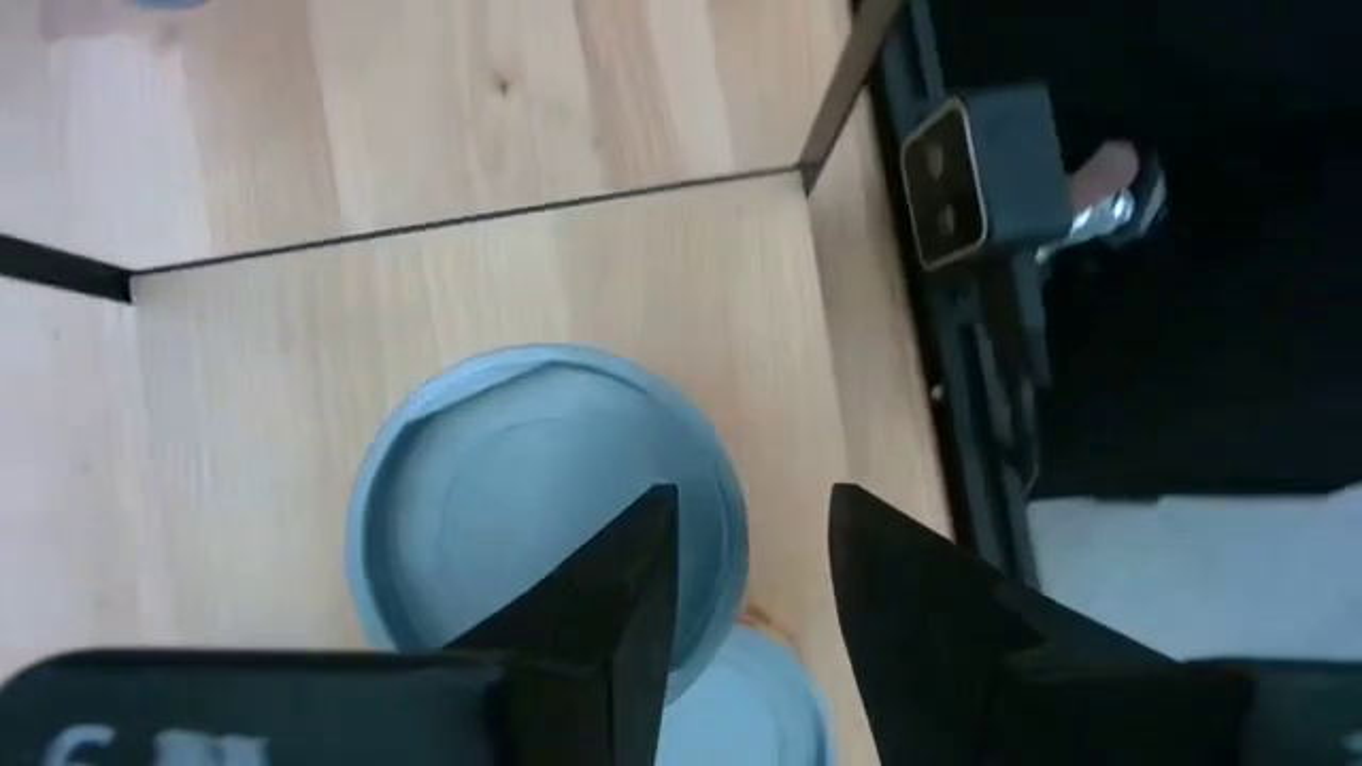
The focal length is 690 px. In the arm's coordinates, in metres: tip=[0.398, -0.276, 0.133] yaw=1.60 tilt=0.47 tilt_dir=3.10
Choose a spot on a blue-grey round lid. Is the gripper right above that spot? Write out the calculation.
Blue-grey round lid: pixel (745, 720)
Spot straight below the gripper: (704, 489)
Error right in the image ≈ 0.005 m
Error up in the image ≈ -0.052 m
Image right, in the arm's axes = (cos(yaw), sin(yaw)) = (cos(1.60), sin(1.60)) = (-0.029, 1.000)
Image up, in the arm's axes = (-sin(yaw), cos(yaw)) = (-1.000, -0.029)
Move = error right × image right + error up × image up = 0.005 × (-0.029, 1.000) + (-0.052) × (-1.000, -0.029) = (0.052, 0.007) m
New position = tip + move = (0.398, -0.276) + (0.052, 0.007) = (0.450, -0.269) m
Distance to move = √(0.052² + 0.007²) = 0.052 m
Lined up (within 0.02 m)? 0.052 ≥ 0.02, so no
